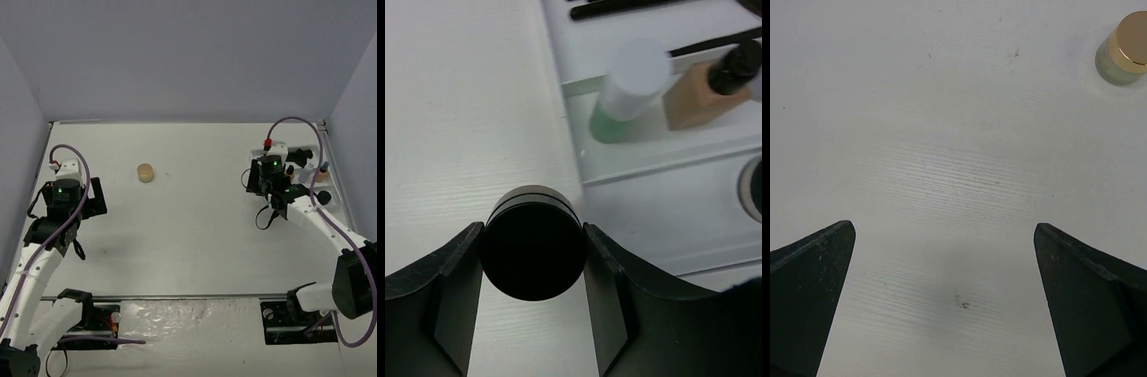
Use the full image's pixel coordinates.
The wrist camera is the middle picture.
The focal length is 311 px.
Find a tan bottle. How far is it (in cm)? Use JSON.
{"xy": [696, 93], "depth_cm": 20.5}
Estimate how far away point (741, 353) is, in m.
0.037
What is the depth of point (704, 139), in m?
0.260
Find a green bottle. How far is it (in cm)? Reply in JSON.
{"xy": [622, 93], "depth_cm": 15.8}
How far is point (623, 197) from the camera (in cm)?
26.3
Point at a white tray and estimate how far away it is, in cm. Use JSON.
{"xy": [661, 212], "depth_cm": 26.0}
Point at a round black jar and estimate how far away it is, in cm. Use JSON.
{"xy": [533, 254], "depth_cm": 13.0}
